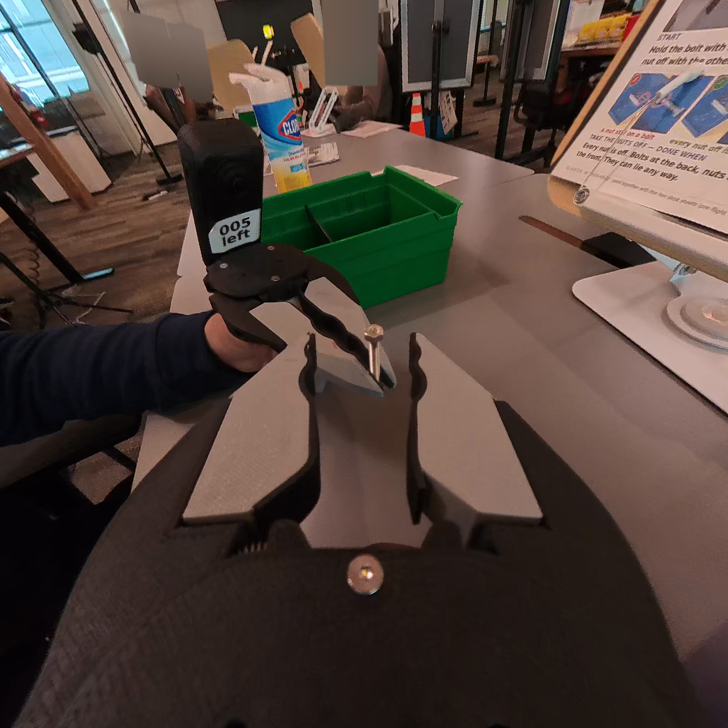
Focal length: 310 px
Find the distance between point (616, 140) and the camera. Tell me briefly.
From the lens, point (616, 140) is about 25.5 centimeters away.
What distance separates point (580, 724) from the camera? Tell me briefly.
The estimated depth of point (580, 724) from the camera is 3.6 centimeters.
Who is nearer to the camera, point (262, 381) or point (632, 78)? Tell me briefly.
Comparing how far point (262, 381) and point (632, 78) are from the camera, the nearer is point (262, 381).
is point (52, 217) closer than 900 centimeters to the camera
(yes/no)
yes
